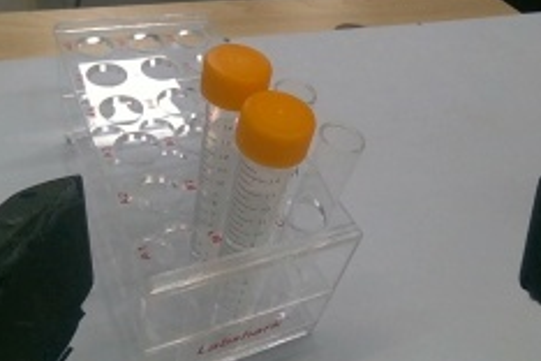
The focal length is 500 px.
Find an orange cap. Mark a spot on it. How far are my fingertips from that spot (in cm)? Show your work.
Where the fingertips would meet: at (298, 201), depth ≈ 11.2 cm
Orange cap: at (276, 123), depth ≈ 13.2 cm
Ahead = object depth − fingertip depth = 13.2 − 11.2 = 2.0 cm
Right of the fingertips ≈ -0.4 cm
Down from the fingertips ≈ -2.0 cm
Total distance = √(ahead² + right² + down²) = √(2.0² + (-0.4)² + (-2.0)²) = 2.9 cm
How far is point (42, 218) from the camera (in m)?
0.078
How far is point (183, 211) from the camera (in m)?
0.174
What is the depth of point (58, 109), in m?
0.305
